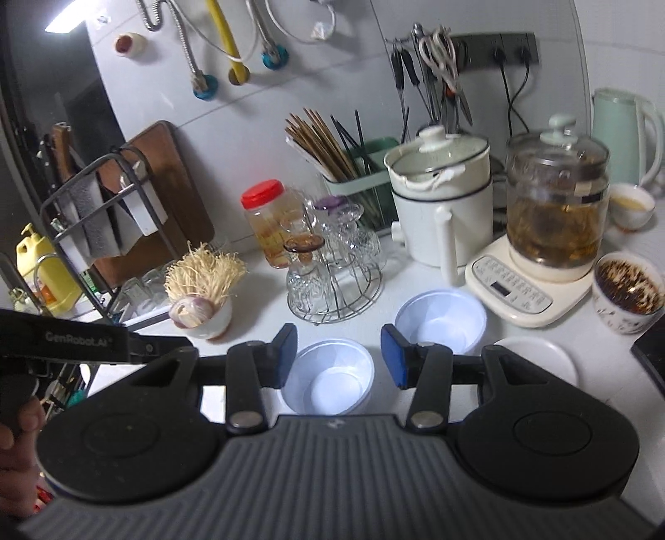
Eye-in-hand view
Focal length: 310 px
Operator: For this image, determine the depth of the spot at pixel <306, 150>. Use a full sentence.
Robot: From where the picture was taken, the spot at pixel <306, 150> is about 21.3 inches away.
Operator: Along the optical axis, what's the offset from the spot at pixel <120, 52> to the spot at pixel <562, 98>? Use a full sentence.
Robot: Seen from the camera, the spot at pixel <562, 98> lies further off than the spot at pixel <120, 52> by about 7.1 inches.
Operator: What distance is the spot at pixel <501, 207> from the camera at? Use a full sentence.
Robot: Looking through the camera, the spot at pixel <501, 207> is about 22.8 inches away.
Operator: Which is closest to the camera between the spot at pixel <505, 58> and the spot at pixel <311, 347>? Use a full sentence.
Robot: Comparing the spot at pixel <505, 58> with the spot at pixel <311, 347>, the nearer to the camera is the spot at pixel <311, 347>.
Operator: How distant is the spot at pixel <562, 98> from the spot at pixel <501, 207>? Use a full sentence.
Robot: The spot at pixel <562, 98> lies at a distance from the spot at pixel <501, 207> of about 17.5 inches.
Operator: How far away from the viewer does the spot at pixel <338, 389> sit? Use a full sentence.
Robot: Relative to the camera, the spot at pixel <338, 389> sits at a depth of 14.8 inches.
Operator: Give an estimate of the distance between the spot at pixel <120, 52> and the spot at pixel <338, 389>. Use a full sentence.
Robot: A straight line from the spot at pixel <120, 52> to the spot at pixel <338, 389> would be 30.1 inches long.
